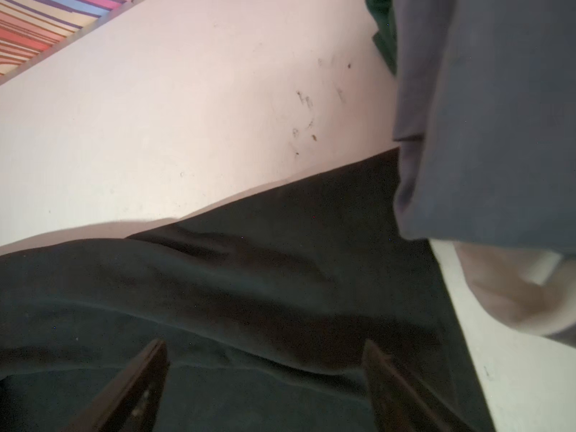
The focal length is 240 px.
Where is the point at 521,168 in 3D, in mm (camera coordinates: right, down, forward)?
(56, -11, 65)

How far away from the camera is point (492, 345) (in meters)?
0.15

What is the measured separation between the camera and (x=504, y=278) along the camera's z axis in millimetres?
113

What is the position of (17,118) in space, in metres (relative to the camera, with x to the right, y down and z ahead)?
(-0.318, -0.107, 0.252)

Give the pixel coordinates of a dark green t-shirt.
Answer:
(385, 33)

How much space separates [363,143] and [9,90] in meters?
0.41

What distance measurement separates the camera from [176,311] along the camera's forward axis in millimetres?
170

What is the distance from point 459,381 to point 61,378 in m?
0.32

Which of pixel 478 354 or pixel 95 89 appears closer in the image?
pixel 478 354

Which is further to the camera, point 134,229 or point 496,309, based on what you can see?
point 134,229

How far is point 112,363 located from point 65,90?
268 mm

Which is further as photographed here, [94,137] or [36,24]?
[36,24]

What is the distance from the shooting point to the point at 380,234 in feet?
0.55

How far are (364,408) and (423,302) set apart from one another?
0.242 feet

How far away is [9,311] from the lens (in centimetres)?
20.1

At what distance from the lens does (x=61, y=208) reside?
8.92 inches

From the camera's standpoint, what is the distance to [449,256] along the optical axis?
16.2 centimetres

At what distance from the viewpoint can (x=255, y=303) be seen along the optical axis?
6.81 inches
